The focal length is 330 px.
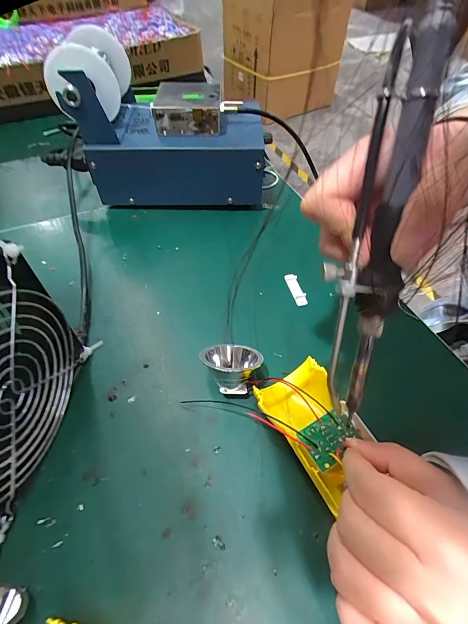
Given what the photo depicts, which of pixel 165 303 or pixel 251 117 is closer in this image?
pixel 165 303

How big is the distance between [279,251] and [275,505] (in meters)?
0.22

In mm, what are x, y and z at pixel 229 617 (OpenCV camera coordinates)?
(-2, 157, 171)

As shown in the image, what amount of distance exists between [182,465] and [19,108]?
0.58 meters

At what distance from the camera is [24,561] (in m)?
0.18

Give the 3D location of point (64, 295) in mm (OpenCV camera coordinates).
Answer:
(-155, -15, 303)

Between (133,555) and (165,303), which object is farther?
(165,303)

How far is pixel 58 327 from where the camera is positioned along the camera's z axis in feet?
0.69

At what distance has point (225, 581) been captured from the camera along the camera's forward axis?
180 millimetres

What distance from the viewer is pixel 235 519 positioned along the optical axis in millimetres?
198

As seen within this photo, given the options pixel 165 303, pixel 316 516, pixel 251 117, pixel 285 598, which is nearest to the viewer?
pixel 285 598

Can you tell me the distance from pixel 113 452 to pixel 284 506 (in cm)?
11.4

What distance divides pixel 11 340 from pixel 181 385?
11.4 centimetres

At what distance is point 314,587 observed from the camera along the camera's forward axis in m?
0.18

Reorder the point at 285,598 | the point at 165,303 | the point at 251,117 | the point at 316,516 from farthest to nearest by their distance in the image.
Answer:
1. the point at 251,117
2. the point at 165,303
3. the point at 316,516
4. the point at 285,598

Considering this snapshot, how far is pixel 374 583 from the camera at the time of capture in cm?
13.7

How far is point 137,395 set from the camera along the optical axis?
24.2cm

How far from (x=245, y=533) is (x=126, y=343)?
16.0 centimetres

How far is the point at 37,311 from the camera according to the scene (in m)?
0.19

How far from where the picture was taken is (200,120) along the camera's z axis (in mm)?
342

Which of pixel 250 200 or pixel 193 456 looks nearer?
pixel 193 456

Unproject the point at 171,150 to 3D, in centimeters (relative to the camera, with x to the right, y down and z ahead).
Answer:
(-6.1, -15.7, 32.2)

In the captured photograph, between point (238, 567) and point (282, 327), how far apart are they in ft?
0.55
